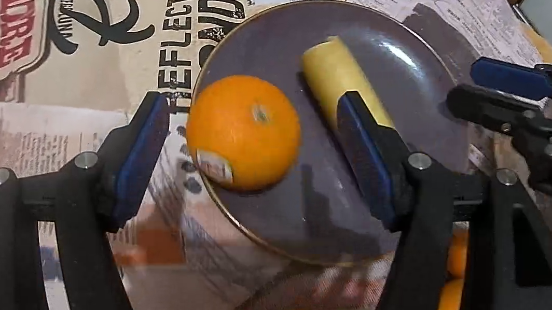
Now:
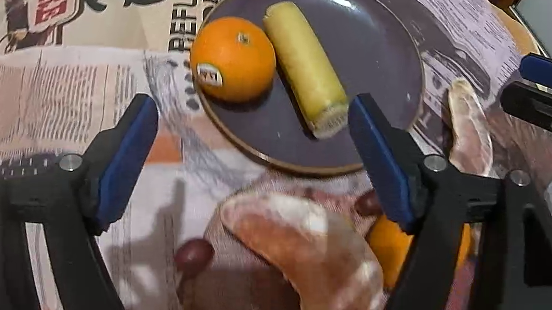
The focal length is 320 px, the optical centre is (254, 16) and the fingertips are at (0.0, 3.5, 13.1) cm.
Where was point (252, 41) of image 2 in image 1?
[271, 117]
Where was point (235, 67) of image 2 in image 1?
[248, 154]
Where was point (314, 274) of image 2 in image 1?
out of view
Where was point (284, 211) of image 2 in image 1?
out of view
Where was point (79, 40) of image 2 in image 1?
[45, 97]
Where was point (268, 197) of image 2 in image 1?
out of view
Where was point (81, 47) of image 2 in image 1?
[48, 108]
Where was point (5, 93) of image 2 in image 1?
out of view
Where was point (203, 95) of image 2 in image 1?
[205, 178]
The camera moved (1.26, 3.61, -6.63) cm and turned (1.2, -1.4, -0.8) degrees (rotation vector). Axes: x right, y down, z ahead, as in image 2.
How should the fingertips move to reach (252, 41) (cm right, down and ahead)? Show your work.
Same point in image 1: (271, 117)
Lens distortion: small
With the camera's turn undone = (271, 117) rotated by (-1.2, 1.4, 0.8) degrees = (278, 125)
Shift in y = 125 - 41 = 84 px
Pixels from centre = 125 - 16 = 109 px
Depth = (focal length * move down - pixels from centre * move ahead) / shift = (320 * 3.61 - 109 * (-6.63)) / 84 = (1155.2 - (-722.67)) / 84 = 1877.87 / 84 = 22.4 cm
Right of the camera = (x - centre x) * depth / focal length = (252 - 254) * 22.4 / 320 = -0.1 cm
Down from the camera = (y - centre y) * depth / focal length = (41 - 16) * 22.4 / 320 = 1.8 cm
Offset = (right, down, depth) - fingertips = (-0.1, 1.8, 22.4) - (0.0, 3.5, 13.1) = (-0.1, -1.7, 9.3) cm
Is that point where the fingertips would close? no
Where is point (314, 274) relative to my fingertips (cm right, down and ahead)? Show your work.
Same point in image 1: out of view, so can't triangulate
Depth by eye: about 11.8 cm
Right of the camera: about 2.9 cm
Down from the camera: about 12.8 cm
Offset = (right, down, depth) - fingertips = (2.9, 12.8, 11.8) - (0.0, 3.5, 13.1) = (2.9, 9.3, -1.3) cm
Is that point where the fingertips would close? no
